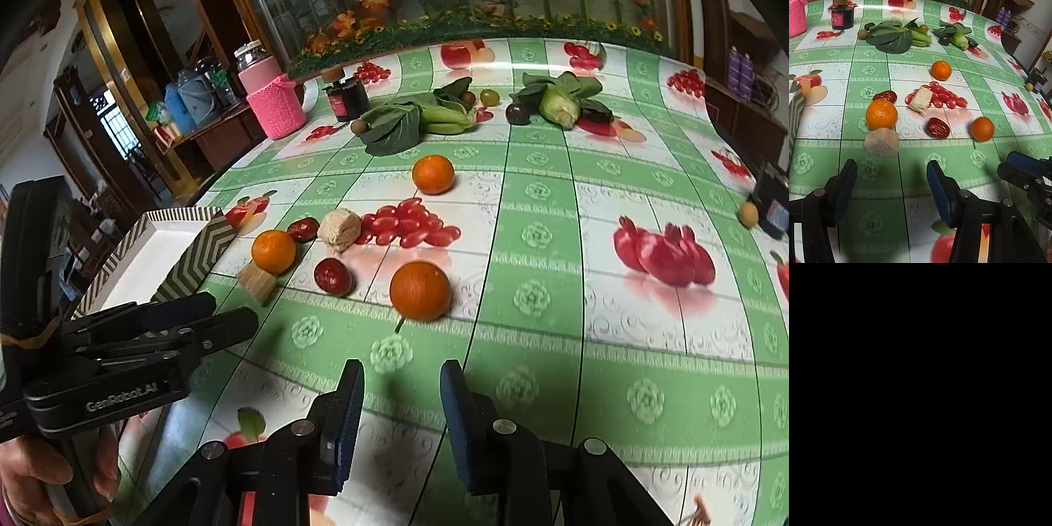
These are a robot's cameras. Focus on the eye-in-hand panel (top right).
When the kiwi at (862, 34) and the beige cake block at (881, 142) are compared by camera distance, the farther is the kiwi.
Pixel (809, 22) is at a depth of 0.283 m.
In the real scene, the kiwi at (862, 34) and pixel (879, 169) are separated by 0.267 m, point to point.
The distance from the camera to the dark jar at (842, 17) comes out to 0.250 m.
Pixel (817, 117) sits 0.146 m from the camera.
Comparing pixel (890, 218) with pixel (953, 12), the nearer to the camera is pixel (890, 218).
